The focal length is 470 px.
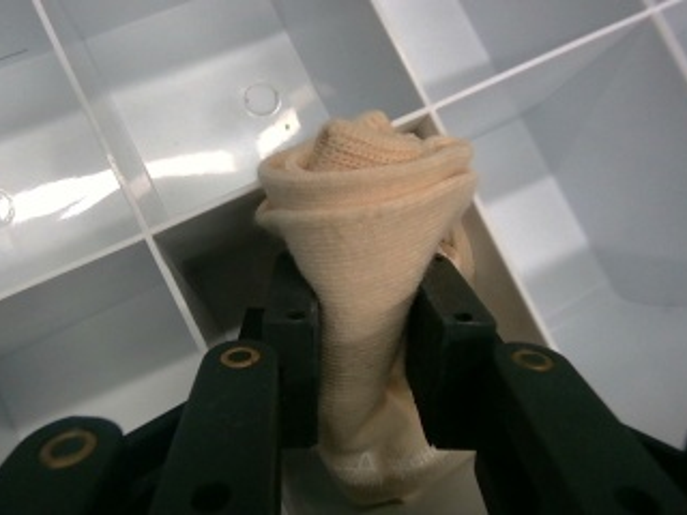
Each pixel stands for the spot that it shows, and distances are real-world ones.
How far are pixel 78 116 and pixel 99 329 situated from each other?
6.4 cm

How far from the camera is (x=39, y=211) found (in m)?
0.129

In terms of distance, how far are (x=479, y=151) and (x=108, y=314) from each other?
0.418 ft

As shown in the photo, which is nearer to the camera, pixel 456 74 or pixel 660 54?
pixel 660 54

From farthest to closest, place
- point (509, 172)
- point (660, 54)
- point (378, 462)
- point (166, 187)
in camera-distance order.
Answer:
point (509, 172) > point (166, 187) > point (660, 54) > point (378, 462)

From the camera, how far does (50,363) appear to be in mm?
125

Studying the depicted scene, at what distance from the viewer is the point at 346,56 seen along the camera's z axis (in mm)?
120

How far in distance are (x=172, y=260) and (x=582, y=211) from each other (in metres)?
0.130

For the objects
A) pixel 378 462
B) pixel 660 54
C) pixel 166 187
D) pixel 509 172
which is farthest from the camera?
pixel 509 172

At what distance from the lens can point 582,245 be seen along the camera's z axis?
16.1cm

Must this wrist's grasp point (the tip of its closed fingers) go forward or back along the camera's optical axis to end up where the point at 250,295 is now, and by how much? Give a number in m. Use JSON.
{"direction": "forward", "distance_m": 0.022}

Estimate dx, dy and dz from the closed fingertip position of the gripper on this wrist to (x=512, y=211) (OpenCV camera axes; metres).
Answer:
(0.053, -0.023, 0.044)

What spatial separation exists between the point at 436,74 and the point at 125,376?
0.138 meters

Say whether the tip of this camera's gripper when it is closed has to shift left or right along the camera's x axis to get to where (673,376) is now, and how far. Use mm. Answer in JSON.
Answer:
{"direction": "right", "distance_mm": 82}

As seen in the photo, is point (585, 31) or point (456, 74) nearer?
point (585, 31)

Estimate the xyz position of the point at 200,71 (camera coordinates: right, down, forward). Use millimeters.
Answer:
(-45, -59, 144)

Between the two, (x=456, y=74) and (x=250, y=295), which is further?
(x=456, y=74)

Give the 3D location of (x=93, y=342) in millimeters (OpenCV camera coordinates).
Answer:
(-71, 24, 128)

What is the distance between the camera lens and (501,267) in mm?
97

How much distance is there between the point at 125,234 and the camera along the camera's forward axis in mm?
133

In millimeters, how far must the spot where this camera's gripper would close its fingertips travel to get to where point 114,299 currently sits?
64

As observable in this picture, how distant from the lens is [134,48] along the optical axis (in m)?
0.141

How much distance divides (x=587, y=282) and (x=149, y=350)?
14.1cm

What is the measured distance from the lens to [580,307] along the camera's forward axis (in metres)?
0.158

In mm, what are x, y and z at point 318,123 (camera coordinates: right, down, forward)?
(-8, -43, 149)

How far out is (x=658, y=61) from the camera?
11.5 centimetres

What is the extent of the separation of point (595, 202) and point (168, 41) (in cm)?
14.4
